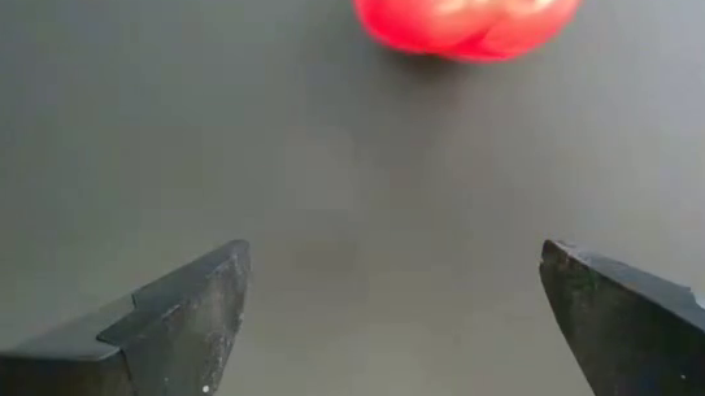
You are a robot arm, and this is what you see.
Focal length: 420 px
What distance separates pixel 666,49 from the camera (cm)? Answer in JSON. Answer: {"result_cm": 16.9}
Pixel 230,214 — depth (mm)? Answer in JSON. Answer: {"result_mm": 189}
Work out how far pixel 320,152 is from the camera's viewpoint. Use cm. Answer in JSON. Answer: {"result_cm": 18.4}
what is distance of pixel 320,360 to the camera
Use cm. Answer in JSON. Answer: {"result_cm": 18.5}
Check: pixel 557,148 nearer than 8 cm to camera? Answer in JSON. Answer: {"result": false}
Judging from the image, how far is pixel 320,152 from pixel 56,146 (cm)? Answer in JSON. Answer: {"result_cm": 12.2}
